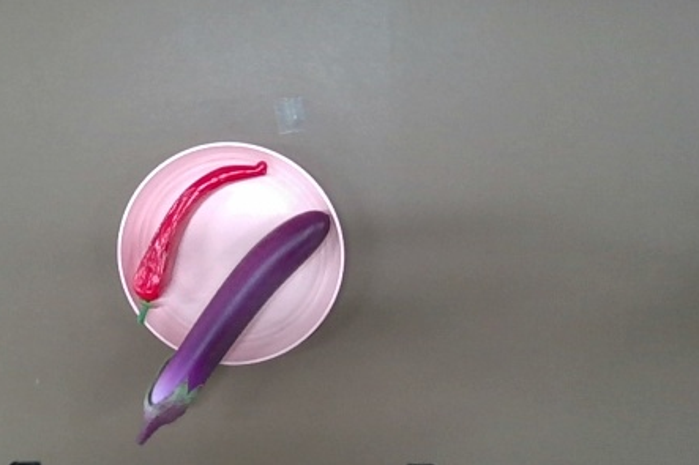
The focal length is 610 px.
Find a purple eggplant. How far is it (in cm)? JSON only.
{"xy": [294, 240], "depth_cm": 50.6}
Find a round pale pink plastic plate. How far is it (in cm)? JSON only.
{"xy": [240, 212], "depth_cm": 54.0}
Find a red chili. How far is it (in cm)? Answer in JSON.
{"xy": [156, 262], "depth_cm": 52.6}
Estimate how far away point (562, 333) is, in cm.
55.3
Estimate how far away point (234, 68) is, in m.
0.525
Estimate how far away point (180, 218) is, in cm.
52.7
